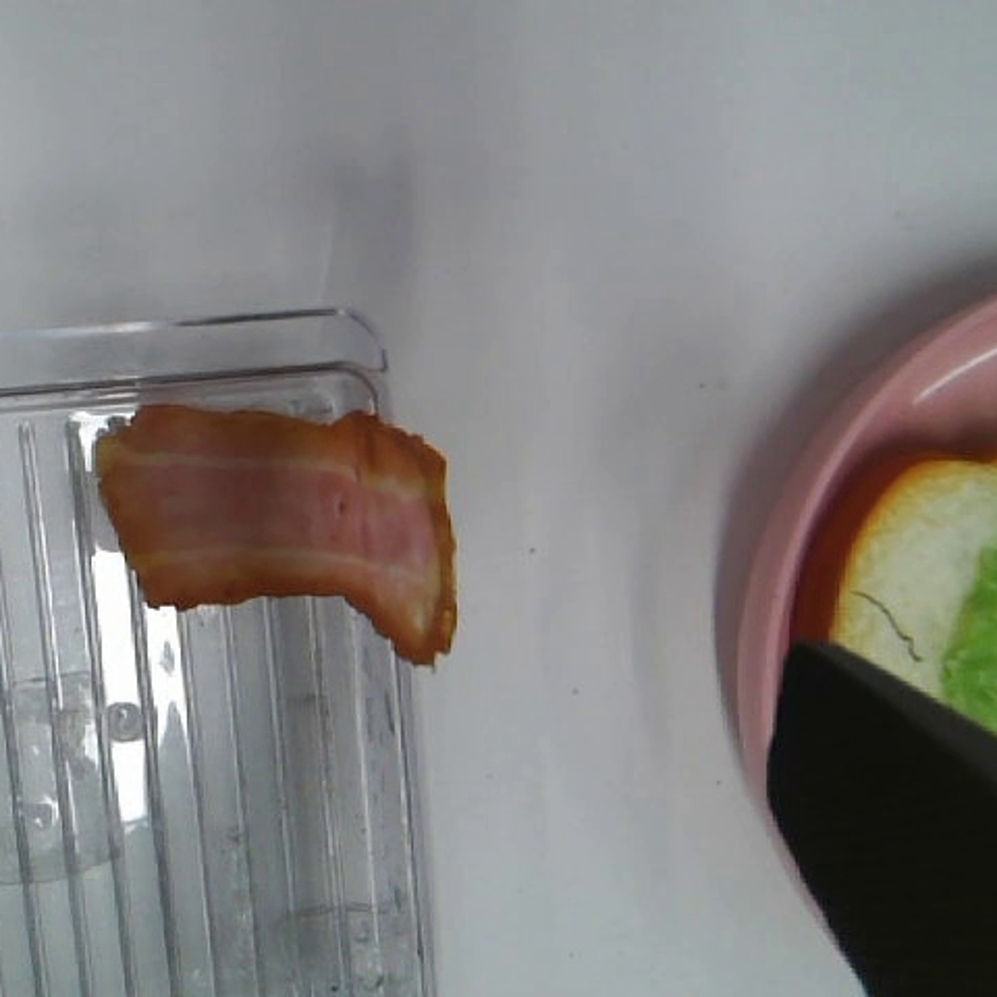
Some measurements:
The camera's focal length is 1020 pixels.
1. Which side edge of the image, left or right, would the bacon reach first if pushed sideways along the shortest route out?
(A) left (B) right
A
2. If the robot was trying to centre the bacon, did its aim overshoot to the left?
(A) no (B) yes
A
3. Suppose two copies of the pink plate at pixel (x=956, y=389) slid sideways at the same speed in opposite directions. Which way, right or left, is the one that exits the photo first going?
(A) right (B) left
A
